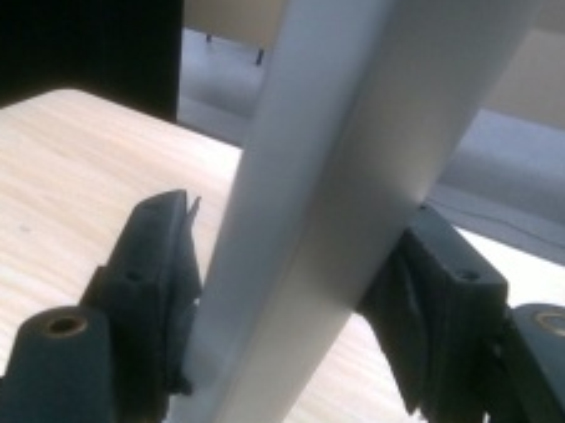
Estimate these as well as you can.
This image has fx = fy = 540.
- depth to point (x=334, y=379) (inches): 11.9
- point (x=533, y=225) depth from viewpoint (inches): 64.2
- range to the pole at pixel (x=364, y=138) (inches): 2.2
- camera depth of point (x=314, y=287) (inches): 2.8
